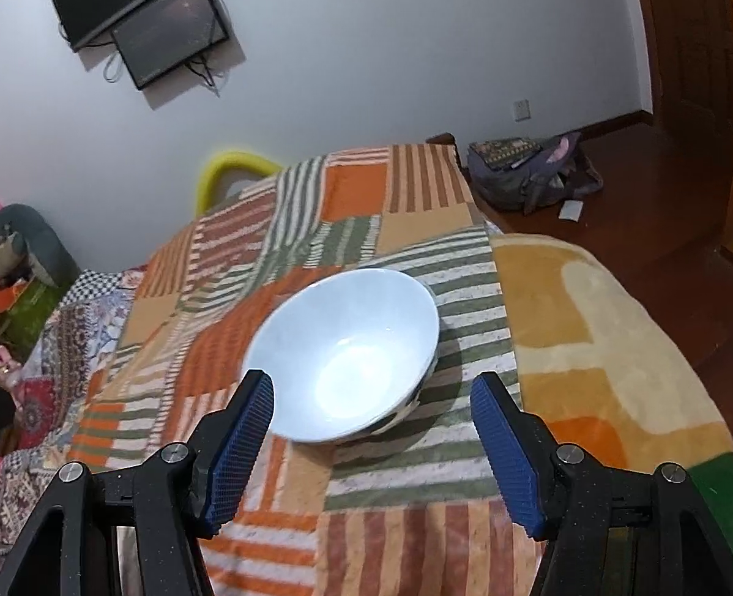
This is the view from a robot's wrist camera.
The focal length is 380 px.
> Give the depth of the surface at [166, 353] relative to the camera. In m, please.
0.414 m
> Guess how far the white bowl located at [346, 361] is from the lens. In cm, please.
29.7 cm
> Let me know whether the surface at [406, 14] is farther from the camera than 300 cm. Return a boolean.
False
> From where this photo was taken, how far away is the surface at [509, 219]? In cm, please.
134.3 cm
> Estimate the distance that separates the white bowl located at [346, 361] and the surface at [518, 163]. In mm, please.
1219 mm
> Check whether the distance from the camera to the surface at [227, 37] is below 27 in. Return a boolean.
False
